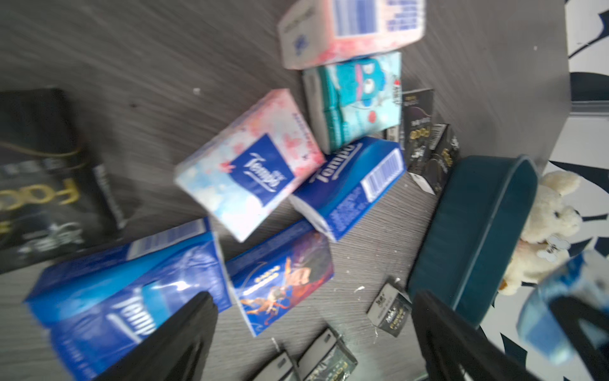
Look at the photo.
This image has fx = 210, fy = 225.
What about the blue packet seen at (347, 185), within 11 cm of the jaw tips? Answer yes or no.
Yes
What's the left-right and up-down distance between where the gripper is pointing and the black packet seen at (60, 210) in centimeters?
Approximately 10 cm to the left and 4 cm up.
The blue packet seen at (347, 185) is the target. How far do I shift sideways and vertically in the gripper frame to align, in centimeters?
The alignment correction needed for the blue packet seen at (347, 185) in the gripper's own frame is 2 cm to the right and 3 cm up.
